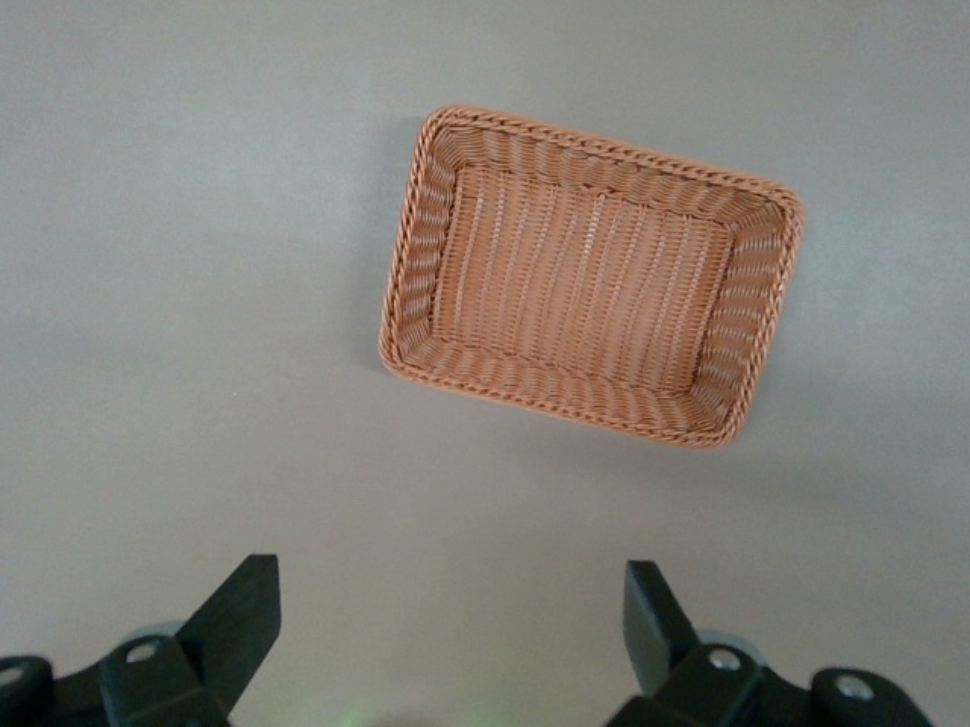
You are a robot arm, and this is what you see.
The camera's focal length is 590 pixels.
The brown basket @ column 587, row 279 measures 344 mm across.
